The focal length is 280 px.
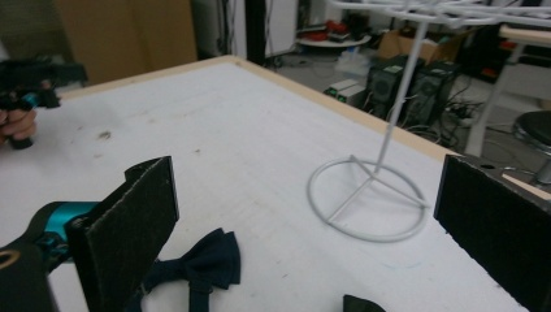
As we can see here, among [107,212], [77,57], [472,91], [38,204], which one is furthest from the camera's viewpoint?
[472,91]

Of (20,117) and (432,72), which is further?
(432,72)

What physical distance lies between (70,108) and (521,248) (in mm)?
619

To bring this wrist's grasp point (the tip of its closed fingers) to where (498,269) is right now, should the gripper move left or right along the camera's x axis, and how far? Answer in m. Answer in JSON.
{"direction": "right", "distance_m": 0.045}

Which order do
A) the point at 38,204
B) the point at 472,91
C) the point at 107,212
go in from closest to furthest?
the point at 107,212, the point at 38,204, the point at 472,91

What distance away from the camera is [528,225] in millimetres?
62

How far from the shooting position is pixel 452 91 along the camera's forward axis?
205.6 cm

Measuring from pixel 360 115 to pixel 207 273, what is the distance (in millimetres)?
407

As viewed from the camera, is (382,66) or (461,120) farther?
(461,120)

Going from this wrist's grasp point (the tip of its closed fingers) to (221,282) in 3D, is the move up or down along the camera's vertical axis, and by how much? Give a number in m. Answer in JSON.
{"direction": "down", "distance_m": 0.099}

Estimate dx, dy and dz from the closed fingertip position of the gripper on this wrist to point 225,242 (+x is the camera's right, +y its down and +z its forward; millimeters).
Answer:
(-54, 70, 145)

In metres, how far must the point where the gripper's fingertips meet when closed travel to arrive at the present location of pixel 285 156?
0.283

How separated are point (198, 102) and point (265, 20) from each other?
43.83 inches

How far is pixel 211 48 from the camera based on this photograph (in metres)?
2.393

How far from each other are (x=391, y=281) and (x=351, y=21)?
3.248 metres

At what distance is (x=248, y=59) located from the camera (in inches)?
62.11

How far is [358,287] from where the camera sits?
243 millimetres

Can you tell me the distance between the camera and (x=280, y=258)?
267mm

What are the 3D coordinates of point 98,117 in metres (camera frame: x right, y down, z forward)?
(-0.303, -0.066, 0.479)

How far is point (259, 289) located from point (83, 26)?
1924 millimetres

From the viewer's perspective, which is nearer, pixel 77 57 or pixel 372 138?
pixel 372 138

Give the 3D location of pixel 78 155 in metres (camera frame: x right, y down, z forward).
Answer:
(-0.276, -0.002, 0.393)

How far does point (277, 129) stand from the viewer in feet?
1.495

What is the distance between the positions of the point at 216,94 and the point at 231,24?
3.289 feet

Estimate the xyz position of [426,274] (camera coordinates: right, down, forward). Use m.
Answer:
(0.137, 0.107, 0.252)

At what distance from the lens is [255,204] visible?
1.055 ft

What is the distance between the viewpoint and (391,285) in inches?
9.64
